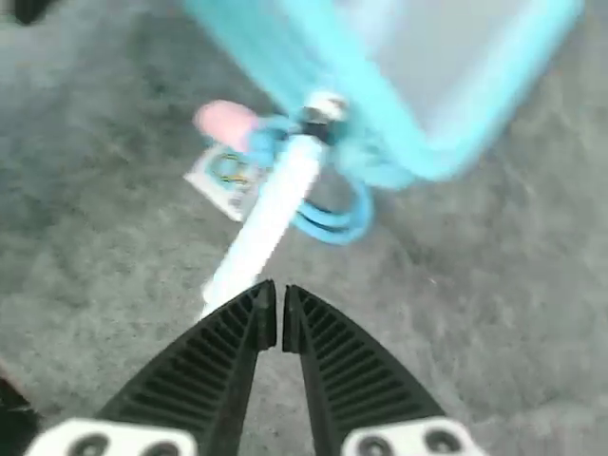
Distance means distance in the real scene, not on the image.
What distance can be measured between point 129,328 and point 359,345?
0.15 meters

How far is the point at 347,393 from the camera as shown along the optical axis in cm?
9.0

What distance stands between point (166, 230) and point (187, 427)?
136mm

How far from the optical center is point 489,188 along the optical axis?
0.686 ft

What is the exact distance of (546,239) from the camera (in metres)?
0.22

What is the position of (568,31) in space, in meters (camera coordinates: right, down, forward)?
(0.118, -0.090, 0.197)

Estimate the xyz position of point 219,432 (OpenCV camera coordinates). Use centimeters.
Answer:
(-1.8, 3.9, 8.3)

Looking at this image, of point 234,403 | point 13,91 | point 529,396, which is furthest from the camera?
point 529,396

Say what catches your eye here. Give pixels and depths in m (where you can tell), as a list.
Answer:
- pink tag (225, 121): 0.185 m
- small paper label (219, 177): 0.197 m
- pen (272, 204)

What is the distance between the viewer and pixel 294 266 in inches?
8.28

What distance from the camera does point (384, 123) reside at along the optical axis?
112mm

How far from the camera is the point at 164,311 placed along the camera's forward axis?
0.691ft

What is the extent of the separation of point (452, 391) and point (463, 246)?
8.0 centimetres

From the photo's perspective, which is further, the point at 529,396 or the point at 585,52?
the point at 529,396

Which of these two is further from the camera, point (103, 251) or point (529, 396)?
point (529, 396)

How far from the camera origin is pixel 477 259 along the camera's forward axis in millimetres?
216

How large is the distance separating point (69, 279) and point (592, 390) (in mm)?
279

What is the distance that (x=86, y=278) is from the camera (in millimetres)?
205
